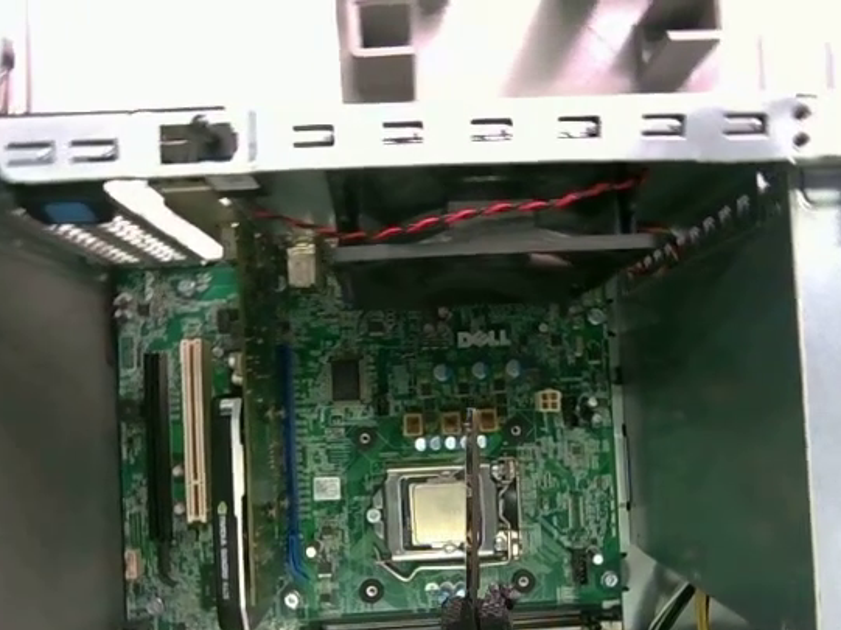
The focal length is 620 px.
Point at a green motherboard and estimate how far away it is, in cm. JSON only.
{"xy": [291, 473], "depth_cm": 29.4}
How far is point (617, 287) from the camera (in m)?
0.32
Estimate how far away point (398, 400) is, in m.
0.31
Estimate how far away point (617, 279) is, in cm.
31.8
